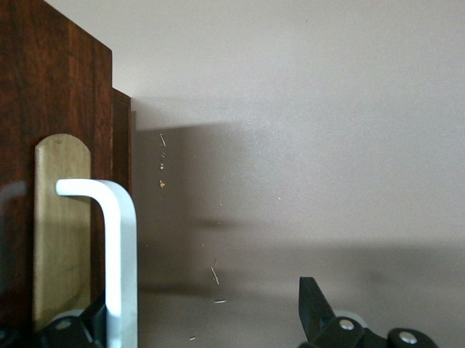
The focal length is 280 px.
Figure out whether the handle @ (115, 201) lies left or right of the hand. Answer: left
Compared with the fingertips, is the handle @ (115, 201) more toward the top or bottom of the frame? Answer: top
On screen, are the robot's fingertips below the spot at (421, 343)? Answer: no
